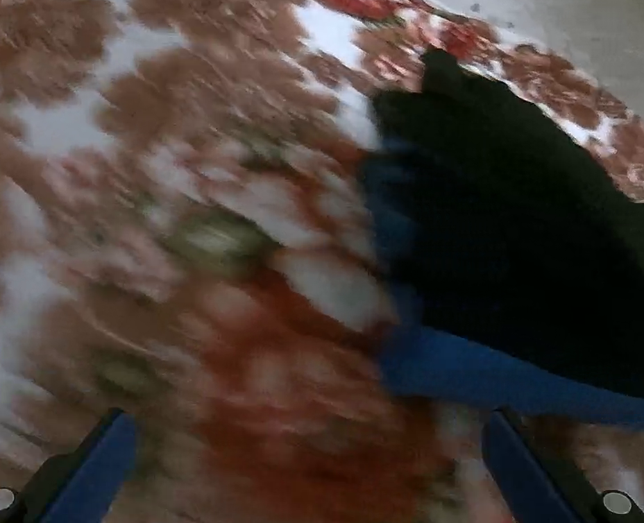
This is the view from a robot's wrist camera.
[INFO] depth at the spot at pixel (78, 522): 66 millimeters
[INFO] depth at the spot at pixel (343, 340): 220 millimeters
[INFO] depth at the spot at pixel (125, 168): 238 millimeters
[INFO] depth at the spot at pixel (528, 408): 201 millimeters
[INFO] depth at the spot at pixel (292, 30): 427 millimeters
[INFO] depth at the spot at pixel (39, 506): 57 millimeters
[INFO] distance from camera to the spot at pixel (200, 159): 263 millimeters
